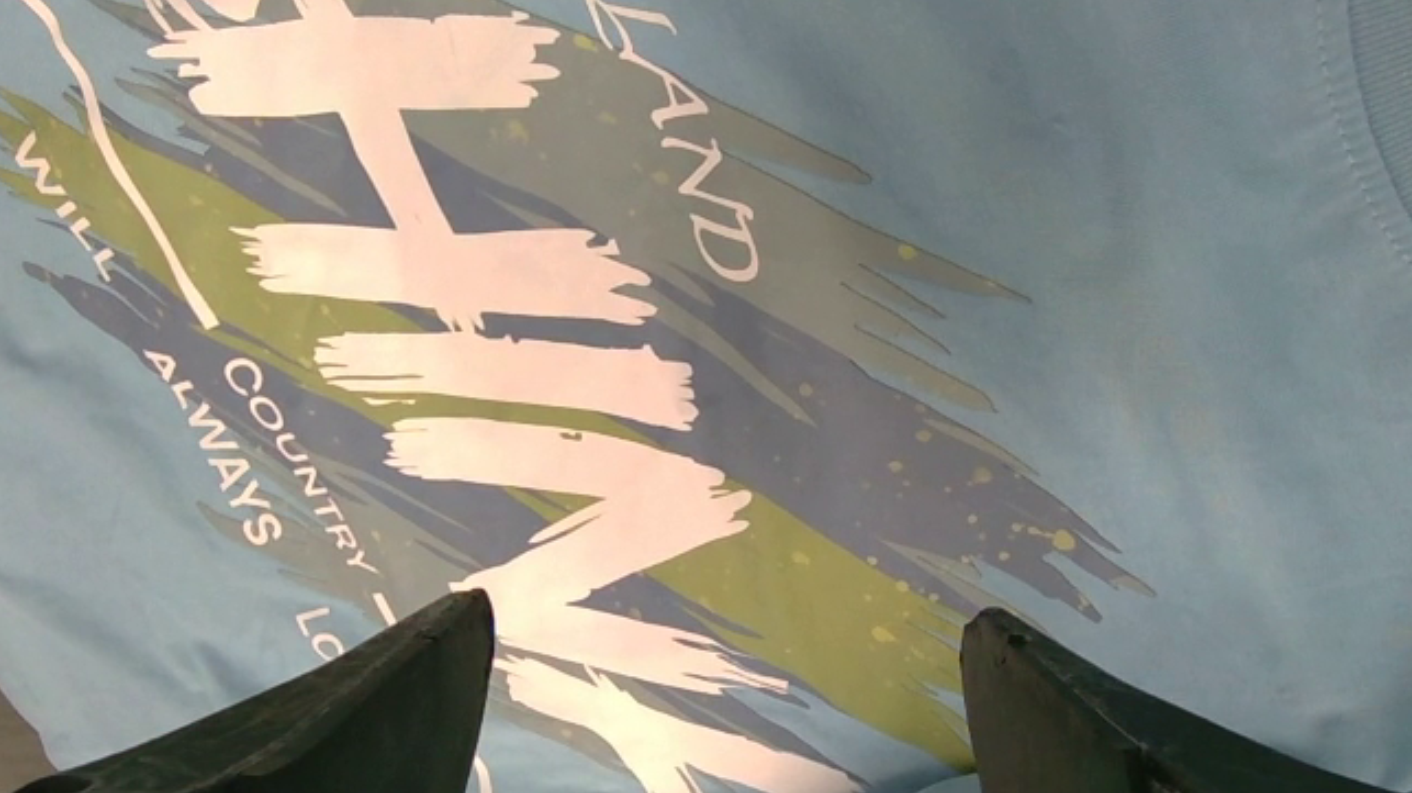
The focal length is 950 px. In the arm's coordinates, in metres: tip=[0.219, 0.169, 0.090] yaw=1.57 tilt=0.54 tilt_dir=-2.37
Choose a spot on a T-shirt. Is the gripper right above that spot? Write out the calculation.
T-shirt: at (771, 324)
Going straight down, the gripper lands at: (862, 436)
Error right in the image ≈ -0.022 m
Error up in the image ≈ 0.023 m
Image right, in the arm's axes = (cos(yaw), sin(yaw)) = (cos(1.57), sin(1.57)) = (0.001, 1.000)
Image up, in the arm's axes = (-sin(yaw), cos(yaw)) = (-1.000, 0.001)
Move = error right · image right + error up · image up = -0.022 · (0.001, 1.000) + 0.023 · (-1.000, 0.001) = (-0.023, -0.022) m
Goal = tip + move = (0.219, 0.169) + (-0.023, -0.022) = (0.196, 0.147) m
Length of the move = √((-0.023)² + (-0.022)²) = 0.032 m
Lined up (within 0.02 m)? 0.032 ≥ 0.02, so no
